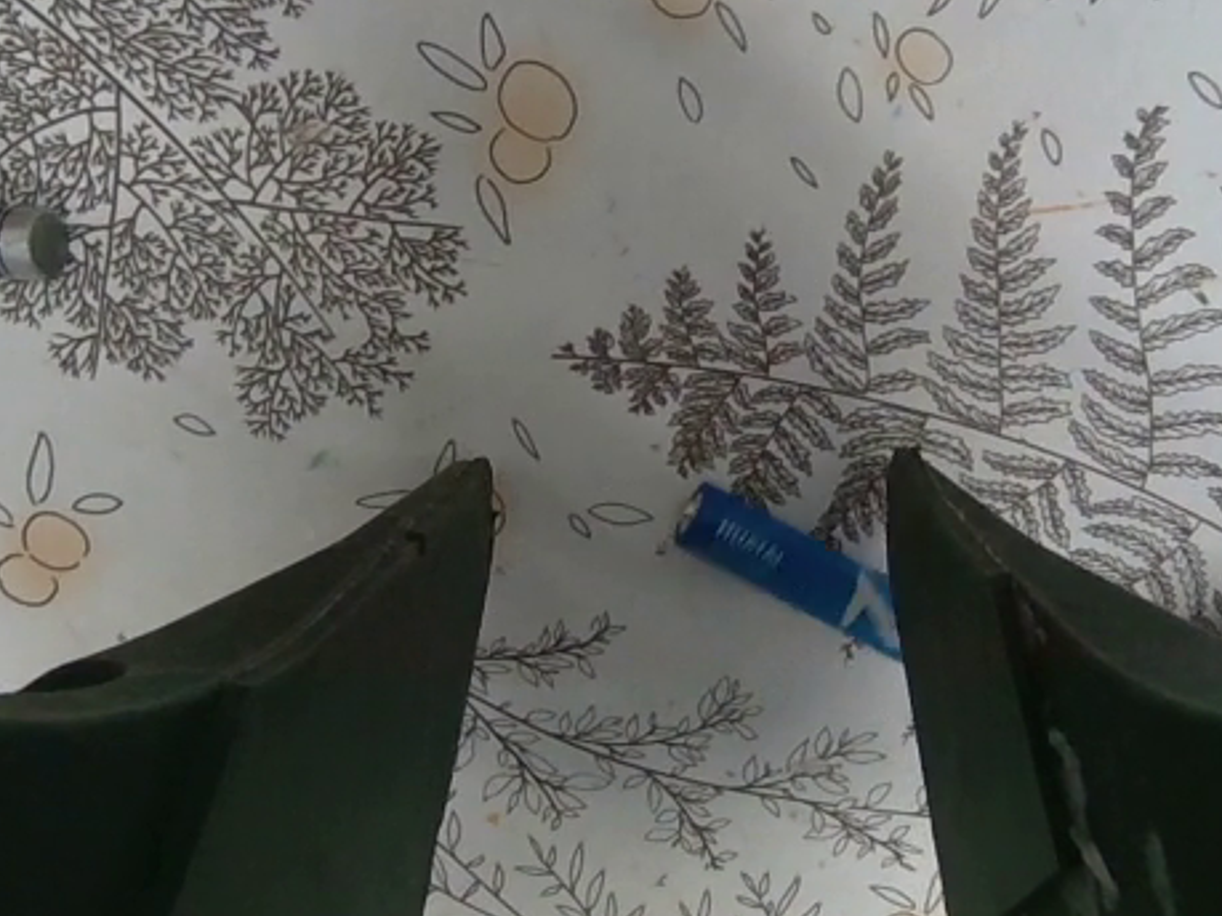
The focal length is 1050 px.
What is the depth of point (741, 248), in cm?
14.6
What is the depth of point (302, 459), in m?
0.151
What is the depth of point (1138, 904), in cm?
6.6
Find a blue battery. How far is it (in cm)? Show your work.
Position in the image: (736, 536)
Edges: (783, 599), (815, 538)
Size in the image = √((815 − 783)² + (599 − 538)²) = 69 px
Physical size ≈ 1.1 cm
Distance from the camera = focal length × physical size / size in the image = 1050 × 1.1 / 69 = 16.7 cm
